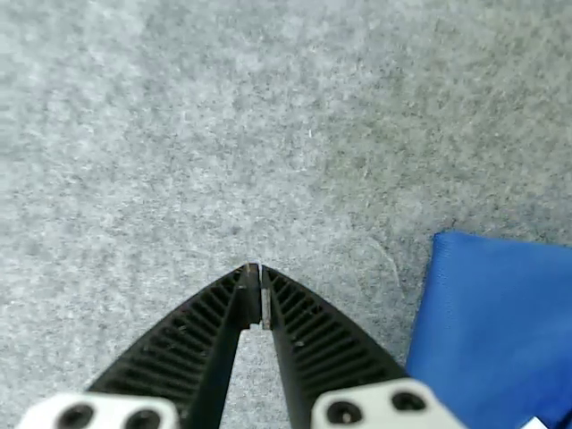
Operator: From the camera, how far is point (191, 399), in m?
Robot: 0.08 m
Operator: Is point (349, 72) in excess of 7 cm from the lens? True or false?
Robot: True
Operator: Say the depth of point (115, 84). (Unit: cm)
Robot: 15 cm
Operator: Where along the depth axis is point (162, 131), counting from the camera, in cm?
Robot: 15 cm
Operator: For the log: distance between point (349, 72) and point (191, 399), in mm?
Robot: 120 mm
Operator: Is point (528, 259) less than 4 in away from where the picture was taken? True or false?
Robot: False
